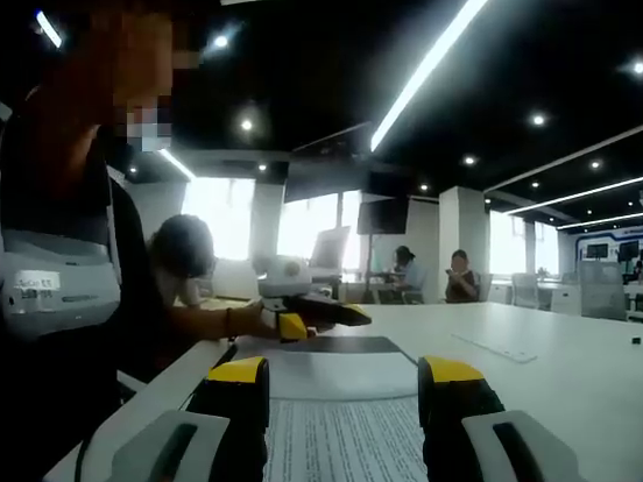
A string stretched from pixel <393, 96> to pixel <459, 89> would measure 0.80 m.
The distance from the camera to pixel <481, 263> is 4.00 m.
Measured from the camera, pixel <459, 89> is 2.04 m away.
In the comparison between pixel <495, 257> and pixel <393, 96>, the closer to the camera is pixel <393, 96>.
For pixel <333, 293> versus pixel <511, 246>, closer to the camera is pixel <333, 293>.
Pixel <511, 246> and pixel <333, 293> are 5.42 m apart.
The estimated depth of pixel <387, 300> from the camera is 2.48 m.
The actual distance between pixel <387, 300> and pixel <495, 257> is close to 3.67 m.
